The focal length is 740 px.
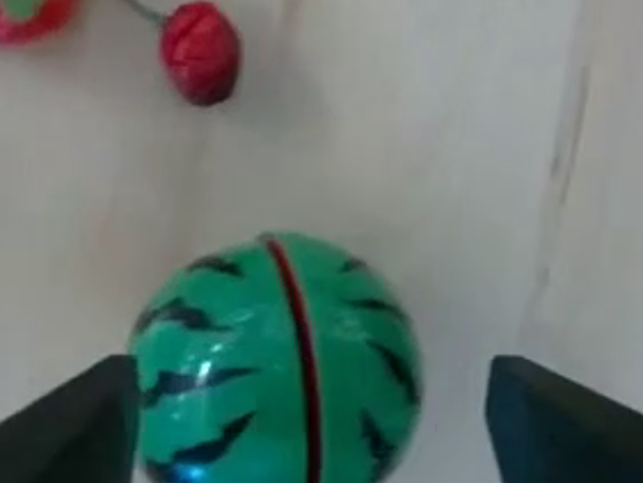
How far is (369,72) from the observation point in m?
0.179

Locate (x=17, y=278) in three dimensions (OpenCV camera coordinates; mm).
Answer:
(-72, 9, 171)

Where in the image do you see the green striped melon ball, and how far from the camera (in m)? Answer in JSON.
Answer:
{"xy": [273, 385], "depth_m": 0.127}

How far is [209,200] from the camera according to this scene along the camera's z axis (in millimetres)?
176

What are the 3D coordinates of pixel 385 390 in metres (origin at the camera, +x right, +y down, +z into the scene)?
(0.011, 0.027, 0.136)

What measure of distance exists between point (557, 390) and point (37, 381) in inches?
5.01

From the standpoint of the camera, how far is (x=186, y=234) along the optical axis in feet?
0.578

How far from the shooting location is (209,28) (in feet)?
0.519

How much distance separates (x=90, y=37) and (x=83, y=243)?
0.156 ft

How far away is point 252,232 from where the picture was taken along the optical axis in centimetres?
17.9

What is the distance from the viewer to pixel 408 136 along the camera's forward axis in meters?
0.182

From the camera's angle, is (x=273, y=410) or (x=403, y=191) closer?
(x=273, y=410)

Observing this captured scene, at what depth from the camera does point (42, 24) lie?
15.1cm

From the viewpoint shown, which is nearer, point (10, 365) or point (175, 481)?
point (175, 481)

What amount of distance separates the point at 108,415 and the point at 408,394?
6.9 centimetres

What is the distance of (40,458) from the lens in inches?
2.72

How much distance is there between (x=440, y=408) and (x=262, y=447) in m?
0.076
